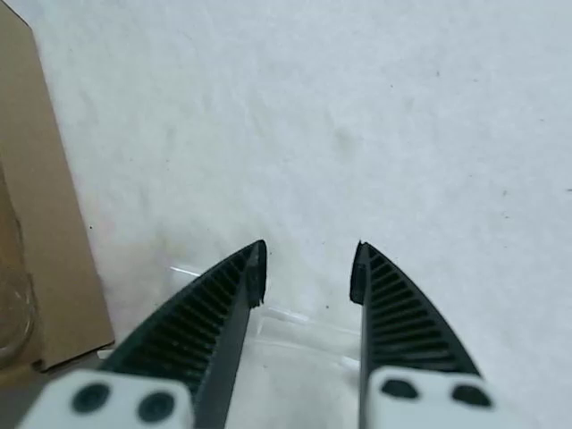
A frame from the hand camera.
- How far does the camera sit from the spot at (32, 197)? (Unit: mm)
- approximately 156 millimeters
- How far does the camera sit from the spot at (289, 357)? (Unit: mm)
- approximately 176 millimeters
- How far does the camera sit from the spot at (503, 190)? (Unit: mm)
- approximately 187 millimeters
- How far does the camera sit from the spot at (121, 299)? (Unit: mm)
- approximately 182 millimeters
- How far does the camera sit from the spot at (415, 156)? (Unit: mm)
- approximately 191 millimeters
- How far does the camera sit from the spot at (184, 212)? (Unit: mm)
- approximately 189 millimeters
